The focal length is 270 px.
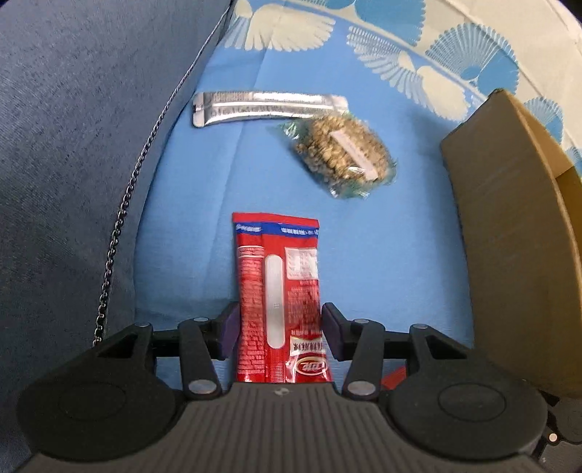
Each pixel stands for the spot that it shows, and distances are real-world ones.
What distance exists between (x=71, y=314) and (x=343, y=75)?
387mm

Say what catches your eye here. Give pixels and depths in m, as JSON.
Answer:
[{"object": "red sachet", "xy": [279, 302], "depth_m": 0.155}, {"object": "blue cloth", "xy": [382, 262], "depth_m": 0.218}]

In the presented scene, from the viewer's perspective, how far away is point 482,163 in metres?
0.23

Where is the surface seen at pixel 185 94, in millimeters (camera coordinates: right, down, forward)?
(-96, -144, 221)

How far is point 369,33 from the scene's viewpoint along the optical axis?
0.34m

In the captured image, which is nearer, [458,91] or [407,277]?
[407,277]

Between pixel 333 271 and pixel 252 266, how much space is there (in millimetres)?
72

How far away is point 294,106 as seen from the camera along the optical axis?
0.24 m

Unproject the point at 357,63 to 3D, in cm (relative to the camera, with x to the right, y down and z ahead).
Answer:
(11.3, -27.4, 33.6)

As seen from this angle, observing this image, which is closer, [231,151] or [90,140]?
[90,140]

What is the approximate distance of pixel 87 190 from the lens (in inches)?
3.88

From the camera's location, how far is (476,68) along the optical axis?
0.36 m

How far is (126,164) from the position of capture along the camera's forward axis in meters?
0.14

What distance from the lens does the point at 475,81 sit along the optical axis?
1.266ft

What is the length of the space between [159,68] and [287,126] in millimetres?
123

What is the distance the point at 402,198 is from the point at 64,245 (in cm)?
27.3

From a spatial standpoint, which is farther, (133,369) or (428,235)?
(428,235)

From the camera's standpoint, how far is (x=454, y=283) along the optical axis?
0.23 m
